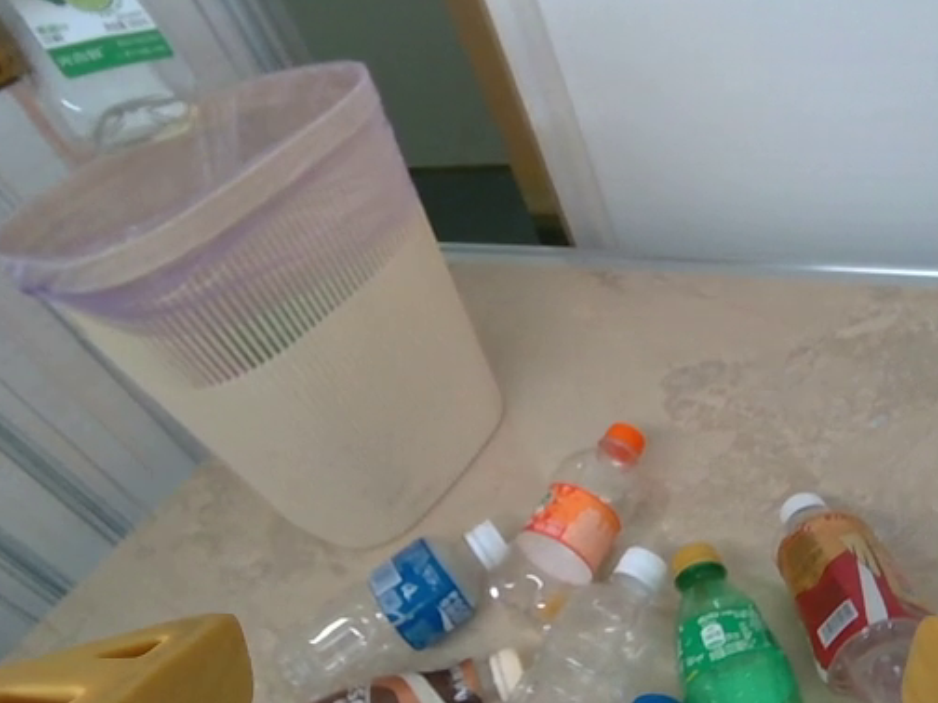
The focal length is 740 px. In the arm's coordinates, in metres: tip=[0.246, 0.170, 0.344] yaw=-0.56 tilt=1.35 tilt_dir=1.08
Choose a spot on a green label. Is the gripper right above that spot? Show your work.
Green label: at (97, 28)
Where the gripper would land: below the image
Offset right in the image ≈ -0.247 m
Offset up in the image ≈ 0.367 m
Image right, in the arm's axes = (cos(yaw), sin(yaw)) = (cos(-0.56), sin(-0.56)) = (0.847, -0.531)
Image up, in the arm's axes = (-sin(yaw), cos(yaw)) = (0.531, 0.847)
Move = offset right × image right + offset up × image up = -0.247 × (0.847, -0.531) + 0.367 × (0.531, 0.847) = (-0.014, 0.442) m
Target = tip + move = (0.246, 0.170) + (-0.014, 0.442) = (0.232, 0.612) m
Length of the move = √((-0.014)² + 0.442²) = 0.442 m
Lined up (within 0.02 m)? 0.442 ≥ 0.02, so no
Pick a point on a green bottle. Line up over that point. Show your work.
Green bottle: at (743, 690)
Where the gripper would land: below the image
Offset right in the image ≈ -0.002 m
Offset up in the image ≈ 0.131 m
Image right, in the arm's axes = (cos(yaw), sin(yaw)) = (cos(-0.56), sin(-0.56)) = (0.847, -0.531)
Image up, in the arm's axes = (-sin(yaw), cos(yaw)) = (0.531, 0.847)
Move = offset right × image right + offset up × image up = -0.002 × (0.847, -0.531) + 0.131 × (0.531, 0.847) = (0.068, 0.112) m
Target = tip + move = (0.246, 0.170) + (0.068, 0.112) = (0.314, 0.282) m
Length of the move = √(0.068² + 0.112²) = 0.131 m
Lined up before moving (within 0.02 m)? 0.131 ≥ 0.02, so no
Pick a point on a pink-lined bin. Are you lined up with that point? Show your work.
Pink-lined bin: at (298, 393)
Where the gripper would land: below the image
Offset right in the image ≈ -0.244 m
Offset up in the image ≈ 0.316 m
Image right, in the arm's axes = (cos(yaw), sin(yaw)) = (cos(-0.56), sin(-0.56)) = (0.847, -0.531)
Image up, in the arm's axes = (-sin(yaw), cos(yaw)) = (0.531, 0.847)
Move = offset right × image right + offset up × image up = -0.244 × (0.847, -0.531) + 0.316 × (0.531, 0.847) = (-0.039, 0.397) m
Target = tip + move = (0.246, 0.170) + (-0.039, 0.397) = (0.207, 0.567) m
Length of the move = √((-0.039)² + 0.397²) = 0.399 m
Lined up (within 0.02 m)? 0.399 ≥ 0.02, so no
